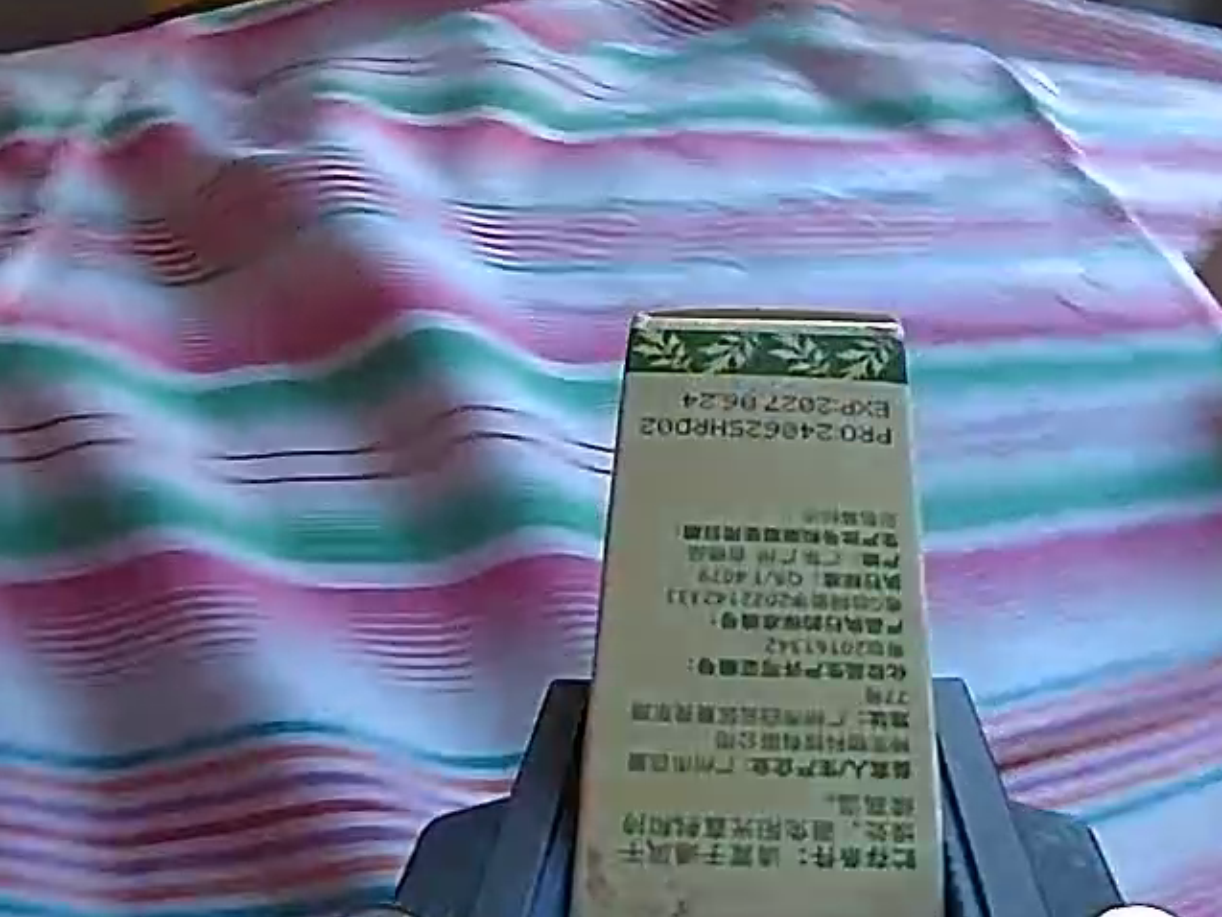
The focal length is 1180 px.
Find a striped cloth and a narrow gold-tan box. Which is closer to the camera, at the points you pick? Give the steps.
Striped cloth: pixel (398, 252), depth ≈ 27.4 cm
Narrow gold-tan box: pixel (762, 597), depth ≈ 10.4 cm
Compare the depths: 10.4 < 27.4
Closer to the camera: narrow gold-tan box
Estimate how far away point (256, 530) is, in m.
0.218
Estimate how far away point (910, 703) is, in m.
0.095
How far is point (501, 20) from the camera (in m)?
0.399
